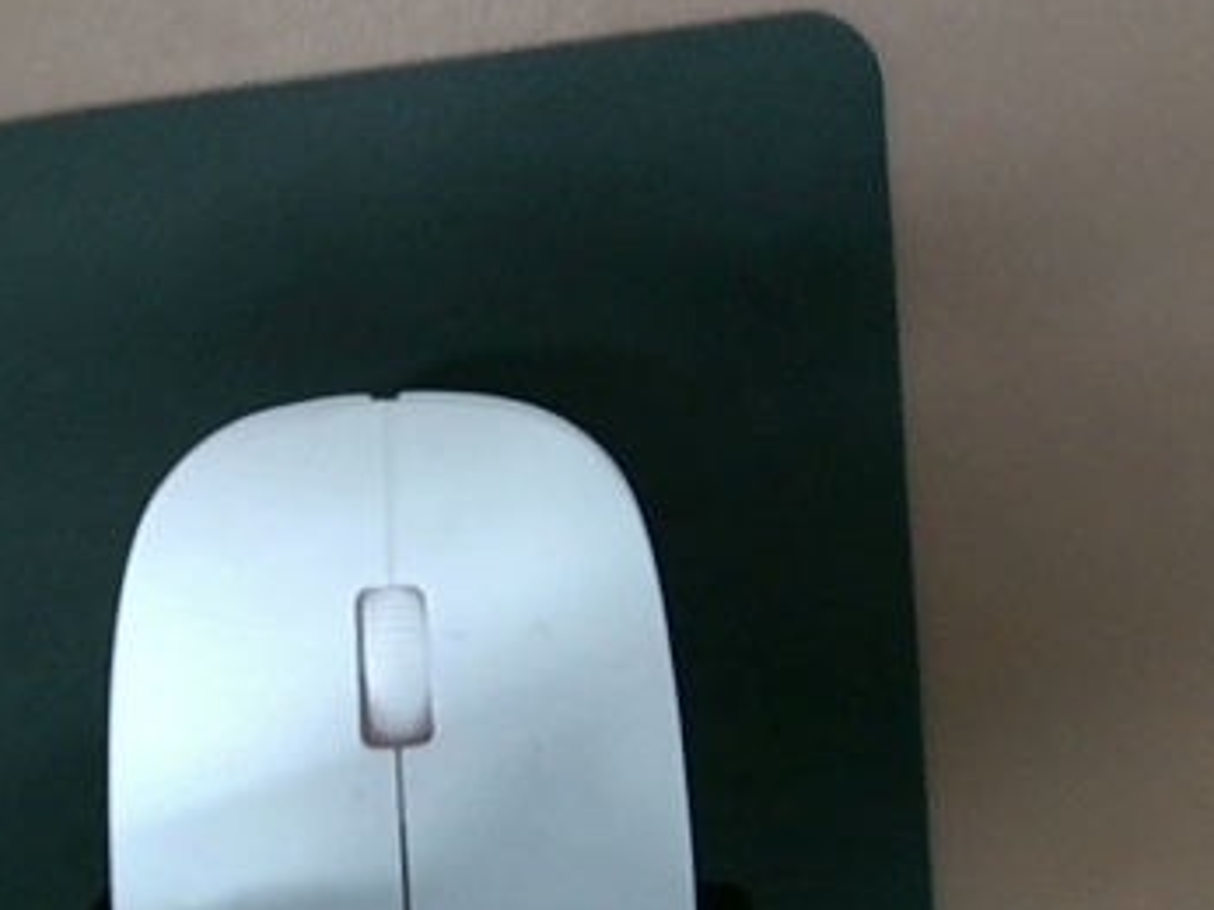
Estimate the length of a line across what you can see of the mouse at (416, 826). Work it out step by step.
Physical size: about 5.7 cm
Edge pixels: (109, 833), (686, 820)
Size in pixels = sqrt((686 - 109)^2 + (833 - 820)^2) = 577 px
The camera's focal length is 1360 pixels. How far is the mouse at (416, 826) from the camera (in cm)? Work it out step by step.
Distance from the camera = focal length * physical size / size in pixels = 1360 * 5.7 / 577 = 13.4 cm
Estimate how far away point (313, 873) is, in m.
0.13
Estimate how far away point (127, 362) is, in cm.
19.7
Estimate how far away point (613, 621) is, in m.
0.14
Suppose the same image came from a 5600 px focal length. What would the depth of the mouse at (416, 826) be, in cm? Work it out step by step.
Distance from the camera = focal length * physical size / size in pixels = 5600 * 5.7 / 577 = 55.3 cm
